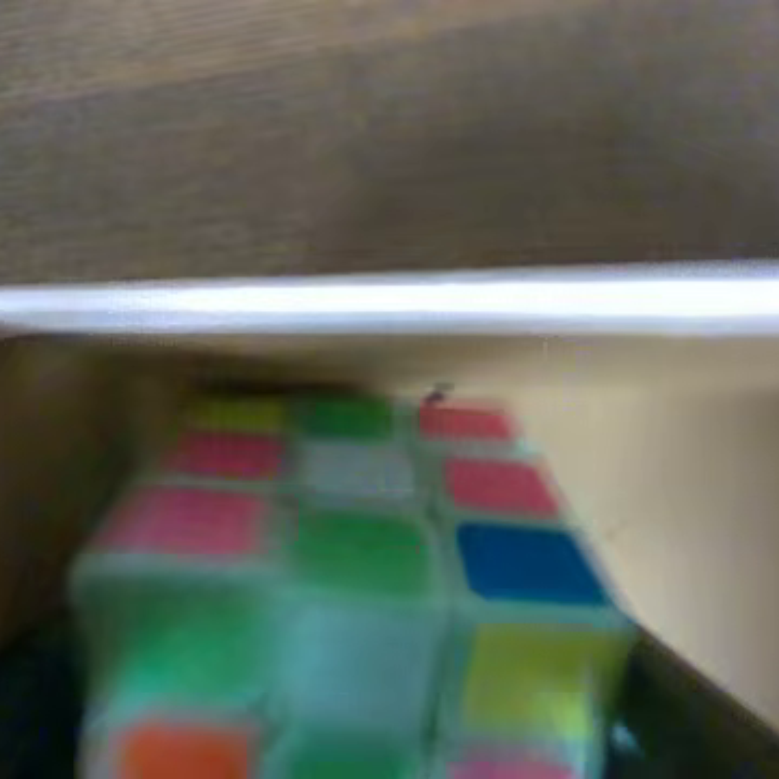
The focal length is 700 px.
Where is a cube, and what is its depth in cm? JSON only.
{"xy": [366, 615], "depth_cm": 6.8}
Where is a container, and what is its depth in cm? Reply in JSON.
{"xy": [756, 403], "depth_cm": 15.0}
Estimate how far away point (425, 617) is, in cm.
6.8
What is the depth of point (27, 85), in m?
0.193
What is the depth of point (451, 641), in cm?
6.8
